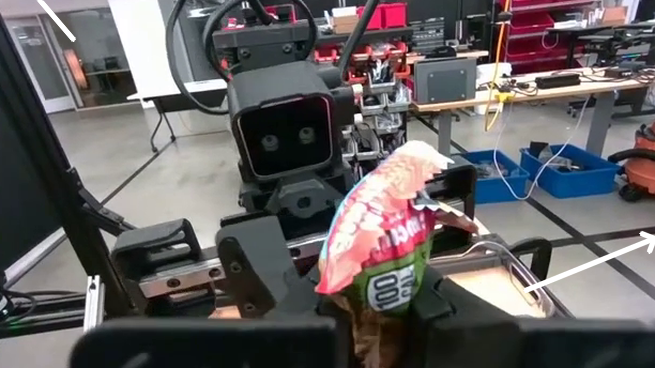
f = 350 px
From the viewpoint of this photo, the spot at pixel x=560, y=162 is 8.5 feet away.
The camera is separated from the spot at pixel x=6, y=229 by 7.6 feet.
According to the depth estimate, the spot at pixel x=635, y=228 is 6.7 feet from the camera.
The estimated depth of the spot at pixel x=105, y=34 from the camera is 16.0 feet.
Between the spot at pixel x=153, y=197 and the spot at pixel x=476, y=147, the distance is 10.0 feet.
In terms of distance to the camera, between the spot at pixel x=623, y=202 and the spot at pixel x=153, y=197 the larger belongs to the spot at pixel x=153, y=197.
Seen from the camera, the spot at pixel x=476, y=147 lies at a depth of 10.7 feet.
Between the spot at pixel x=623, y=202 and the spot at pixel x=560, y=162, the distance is 1.5 feet.
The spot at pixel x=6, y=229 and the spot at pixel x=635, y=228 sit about 13.2 feet from each other.
